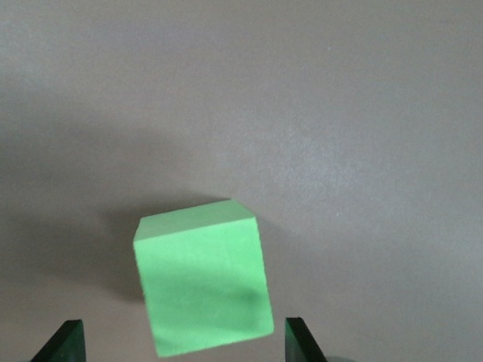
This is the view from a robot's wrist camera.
gap between jaw tips and the bright green foam cube?
Options: 2.1 cm | 3.6 cm
Answer: 3.6 cm
